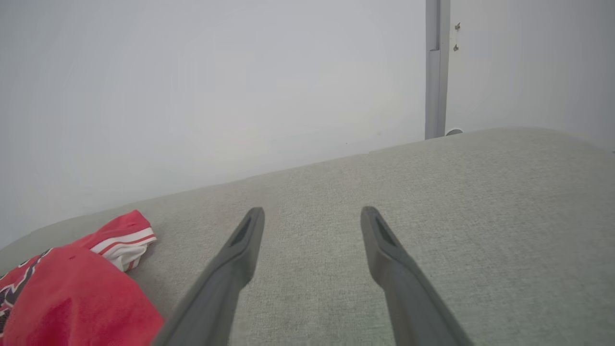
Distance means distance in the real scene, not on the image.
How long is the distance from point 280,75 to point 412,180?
322 millimetres

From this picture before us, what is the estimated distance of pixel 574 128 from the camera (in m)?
0.586

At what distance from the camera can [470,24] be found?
47.5 centimetres

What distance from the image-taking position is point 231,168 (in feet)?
1.827

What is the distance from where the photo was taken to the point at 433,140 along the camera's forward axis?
352mm

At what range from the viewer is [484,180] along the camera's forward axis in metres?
0.247

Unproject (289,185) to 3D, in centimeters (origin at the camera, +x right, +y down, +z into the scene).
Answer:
(-2.3, 1.9, 32.7)

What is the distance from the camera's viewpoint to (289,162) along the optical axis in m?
0.551

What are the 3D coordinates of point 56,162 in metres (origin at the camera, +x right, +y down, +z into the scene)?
(-0.599, -0.022, 0.545)

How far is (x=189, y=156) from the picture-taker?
54.2 centimetres

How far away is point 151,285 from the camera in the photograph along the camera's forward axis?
0.231 meters

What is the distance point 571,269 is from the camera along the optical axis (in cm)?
15.1

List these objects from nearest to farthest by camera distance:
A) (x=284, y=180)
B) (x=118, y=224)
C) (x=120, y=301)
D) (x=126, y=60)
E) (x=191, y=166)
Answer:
(x=120, y=301), (x=118, y=224), (x=284, y=180), (x=126, y=60), (x=191, y=166)

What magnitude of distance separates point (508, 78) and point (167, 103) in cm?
74.8

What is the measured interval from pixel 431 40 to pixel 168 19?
0.511 meters

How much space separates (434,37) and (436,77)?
81 millimetres

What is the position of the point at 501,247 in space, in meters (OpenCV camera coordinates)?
(0.148, 0.058, 0.178)

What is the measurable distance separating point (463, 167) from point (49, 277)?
398 mm

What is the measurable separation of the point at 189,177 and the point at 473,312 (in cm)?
57.8

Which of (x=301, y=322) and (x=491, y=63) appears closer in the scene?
(x=301, y=322)

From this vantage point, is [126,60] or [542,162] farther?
[126,60]

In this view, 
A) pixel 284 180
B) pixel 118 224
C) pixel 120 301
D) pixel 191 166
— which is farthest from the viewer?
pixel 191 166

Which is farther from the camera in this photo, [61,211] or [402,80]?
[61,211]
